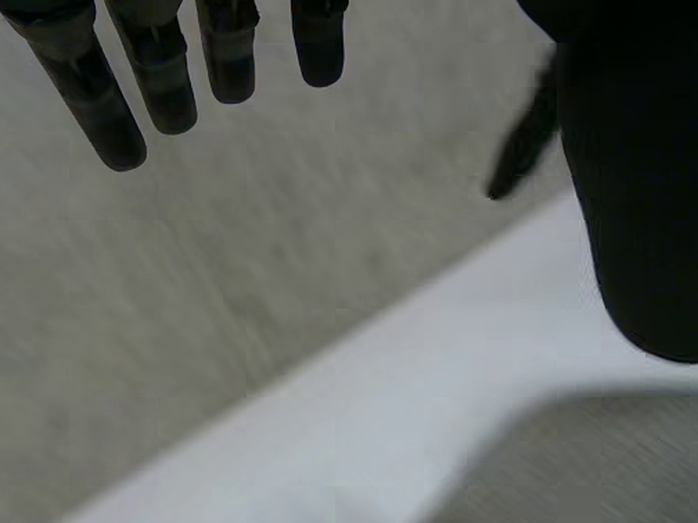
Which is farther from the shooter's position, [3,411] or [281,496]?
[3,411]

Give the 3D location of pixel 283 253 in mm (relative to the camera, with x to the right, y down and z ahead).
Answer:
(-82, -9, 675)

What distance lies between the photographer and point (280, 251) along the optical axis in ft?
2.212

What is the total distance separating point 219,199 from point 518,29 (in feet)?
1.776

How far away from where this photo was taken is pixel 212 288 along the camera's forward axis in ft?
2.085

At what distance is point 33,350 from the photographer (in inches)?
21.71

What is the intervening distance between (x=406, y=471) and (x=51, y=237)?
0.438m

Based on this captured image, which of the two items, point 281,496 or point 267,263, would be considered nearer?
point 281,496

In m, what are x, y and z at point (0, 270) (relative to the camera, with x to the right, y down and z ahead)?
(-0.354, 0.009, 0.541)

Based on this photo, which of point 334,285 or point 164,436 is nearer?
point 164,436

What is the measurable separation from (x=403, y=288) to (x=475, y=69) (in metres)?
0.343

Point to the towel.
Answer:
[614,508]

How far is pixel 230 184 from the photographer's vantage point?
0.649 metres

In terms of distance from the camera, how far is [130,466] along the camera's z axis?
0.588m

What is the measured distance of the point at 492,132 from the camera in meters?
0.825

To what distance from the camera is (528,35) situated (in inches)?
33.91

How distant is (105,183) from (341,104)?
12.14 inches

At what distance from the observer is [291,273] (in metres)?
0.679
